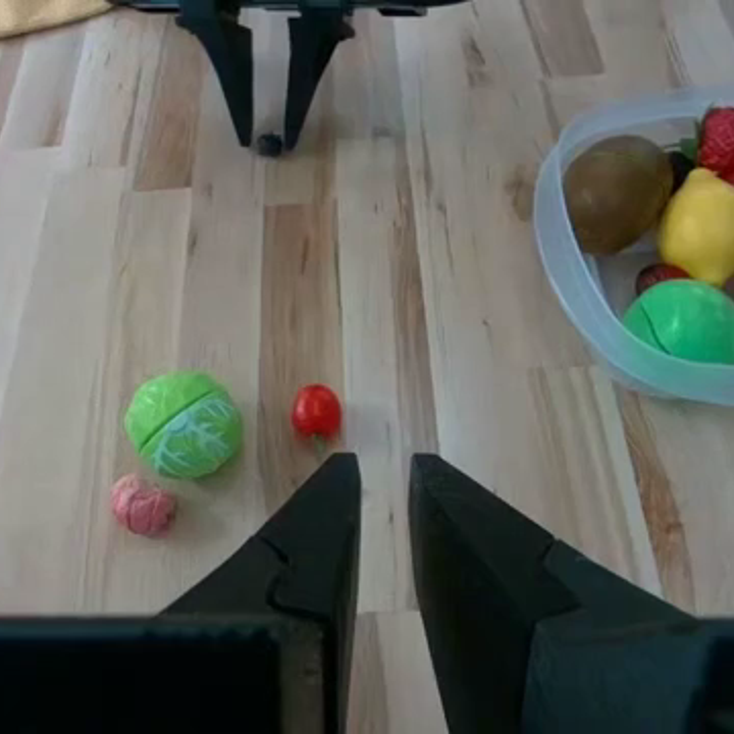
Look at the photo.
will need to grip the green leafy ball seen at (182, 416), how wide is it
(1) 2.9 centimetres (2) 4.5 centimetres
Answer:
2
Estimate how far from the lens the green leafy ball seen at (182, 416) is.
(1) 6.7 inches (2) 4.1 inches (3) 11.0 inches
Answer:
3
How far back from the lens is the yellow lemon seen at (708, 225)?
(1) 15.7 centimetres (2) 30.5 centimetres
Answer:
2
